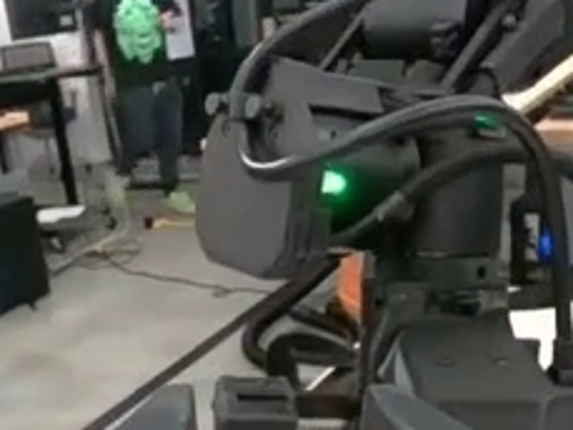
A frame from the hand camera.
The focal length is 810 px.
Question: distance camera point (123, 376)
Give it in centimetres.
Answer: 254.9 centimetres.

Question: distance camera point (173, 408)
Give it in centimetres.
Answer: 9.6 centimetres.

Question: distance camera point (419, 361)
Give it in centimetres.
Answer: 30.3 centimetres.

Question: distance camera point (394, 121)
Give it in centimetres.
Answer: 28.6 centimetres.

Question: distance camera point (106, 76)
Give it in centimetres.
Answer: 387.2 centimetres.

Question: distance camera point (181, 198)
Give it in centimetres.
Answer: 404.1 centimetres.

